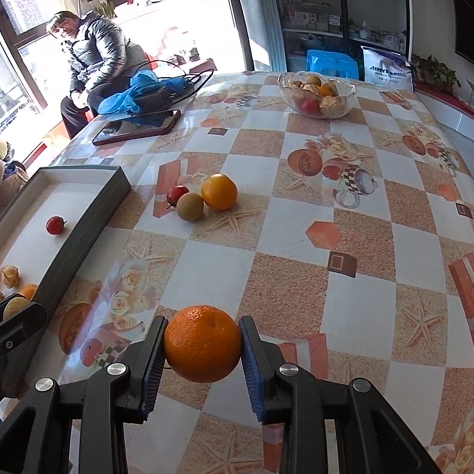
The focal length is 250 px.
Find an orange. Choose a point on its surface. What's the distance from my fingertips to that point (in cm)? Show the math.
Where the fingertips would meet: pixel (205, 327), depth ≈ 12.9 cm
Orange: pixel (201, 337), depth ≈ 9.4 cm
Forward = object depth - fingertip depth = 9.4 - 12.9 = -3.5 cm
Right of the fingertips ≈ -0.2 cm
Down from the fingertips ≈ -0.6 cm
Distance = sqrt(forward^2 + right^2 + down^2) = sqrt((-3.5)^2 + (-0.2)^2 + (-0.6)^2) = 3.6 cm
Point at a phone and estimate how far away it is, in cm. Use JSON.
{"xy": [159, 123], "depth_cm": 35.4}
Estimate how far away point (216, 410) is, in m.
0.145
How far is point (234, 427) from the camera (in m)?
0.136
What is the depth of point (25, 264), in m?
0.259
